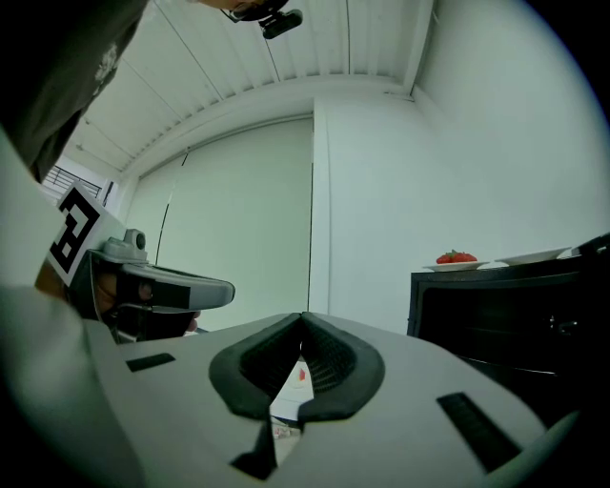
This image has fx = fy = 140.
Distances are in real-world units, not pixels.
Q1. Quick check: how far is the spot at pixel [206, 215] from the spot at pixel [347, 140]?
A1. The spot at pixel [206, 215] and the spot at pixel [347, 140] sit about 128.1 cm from each other.

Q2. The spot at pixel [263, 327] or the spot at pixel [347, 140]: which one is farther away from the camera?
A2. Of the spot at pixel [263, 327] and the spot at pixel [347, 140], the more distant from the viewpoint is the spot at pixel [347, 140].

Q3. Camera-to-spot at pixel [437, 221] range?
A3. From where the picture was taken, the spot at pixel [437, 221] is about 63.1 cm away.

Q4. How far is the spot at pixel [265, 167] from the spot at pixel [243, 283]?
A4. Measured in 3D, the distance from the spot at pixel [265, 167] to the spot at pixel [243, 283] is 94.0 cm.

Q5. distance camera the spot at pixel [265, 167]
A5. The camera is separated from the spot at pixel [265, 167] by 111.6 cm.

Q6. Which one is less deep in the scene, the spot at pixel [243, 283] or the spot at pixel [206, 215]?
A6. Measured from the camera, the closer of the spot at pixel [243, 283] and the spot at pixel [206, 215] is the spot at pixel [243, 283].

